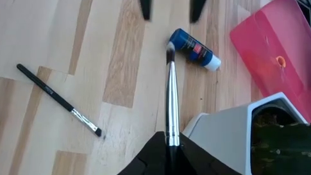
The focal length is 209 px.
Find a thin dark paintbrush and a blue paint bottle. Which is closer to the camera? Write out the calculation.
Thin dark paintbrush: at (170, 90), depth ≈ 10.6 cm
Blue paint bottle: at (194, 49), depth ≈ 35.1 cm
Depths: 10.6 < 35.1
Answer: thin dark paintbrush
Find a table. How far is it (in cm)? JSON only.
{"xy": [82, 158], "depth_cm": 26.9}
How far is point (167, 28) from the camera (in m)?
0.37
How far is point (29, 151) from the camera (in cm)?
24.4
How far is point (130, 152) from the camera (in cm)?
30.0
